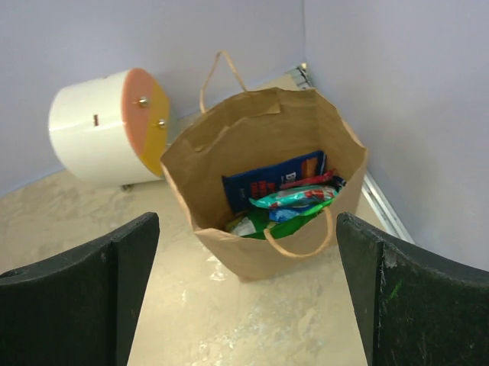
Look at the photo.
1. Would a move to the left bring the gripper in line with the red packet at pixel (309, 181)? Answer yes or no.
No.
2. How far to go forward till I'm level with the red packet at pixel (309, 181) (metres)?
Looks like 0.267 m.
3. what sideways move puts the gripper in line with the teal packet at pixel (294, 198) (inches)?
Just about 3.0 in right.
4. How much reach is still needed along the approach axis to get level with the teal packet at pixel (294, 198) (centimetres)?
Around 22.1 cm forward.
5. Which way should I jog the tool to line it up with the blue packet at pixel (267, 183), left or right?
That's right.
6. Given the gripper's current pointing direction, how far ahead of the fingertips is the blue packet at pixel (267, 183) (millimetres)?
Still 282 mm.
